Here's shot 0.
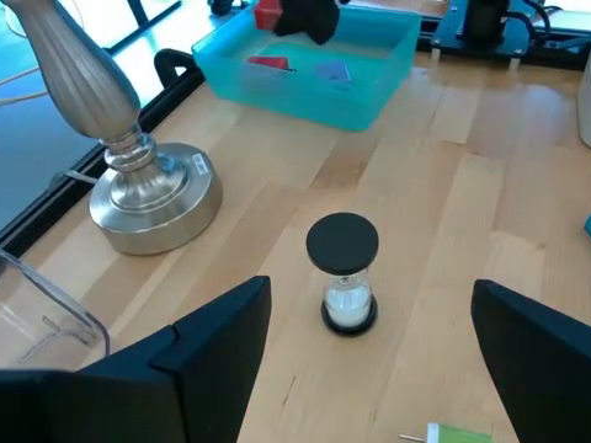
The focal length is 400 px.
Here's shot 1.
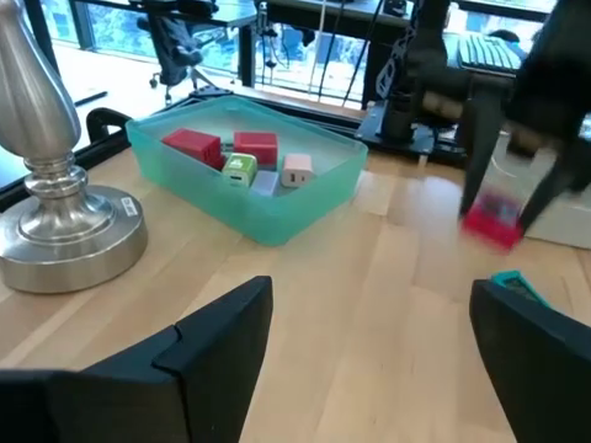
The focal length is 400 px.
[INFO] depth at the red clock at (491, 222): 0.237 m
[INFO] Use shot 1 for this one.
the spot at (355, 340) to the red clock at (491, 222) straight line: 0.158 m
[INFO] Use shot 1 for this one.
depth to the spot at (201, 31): 2.981 m
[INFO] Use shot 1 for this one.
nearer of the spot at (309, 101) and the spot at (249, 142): the spot at (249, 142)
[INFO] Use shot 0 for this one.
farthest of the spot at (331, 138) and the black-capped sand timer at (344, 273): the spot at (331, 138)
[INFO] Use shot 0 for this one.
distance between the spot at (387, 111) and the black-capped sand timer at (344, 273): 0.315 m
